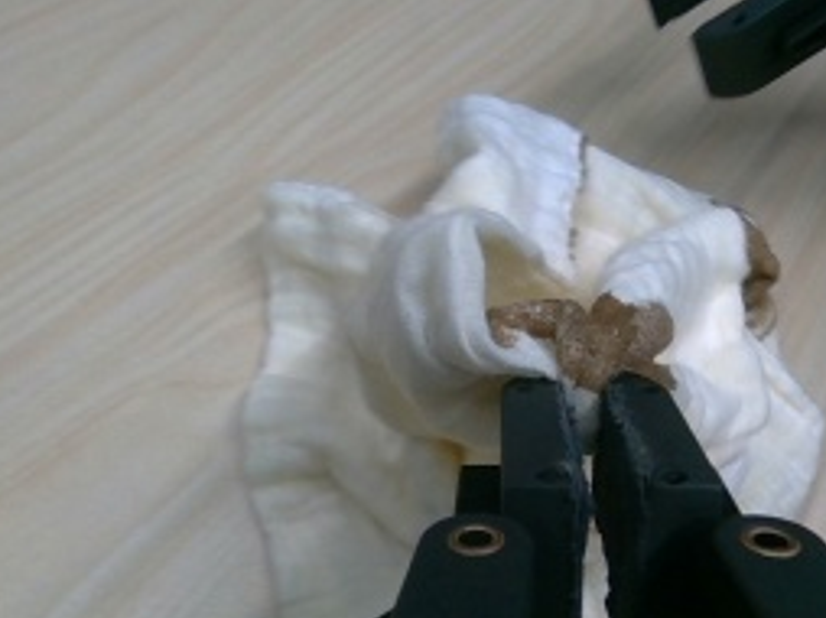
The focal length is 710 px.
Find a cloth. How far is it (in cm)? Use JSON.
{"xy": [570, 274], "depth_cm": 14.8}
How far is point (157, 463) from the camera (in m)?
0.17
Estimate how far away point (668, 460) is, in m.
0.08
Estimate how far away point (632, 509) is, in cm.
8.1
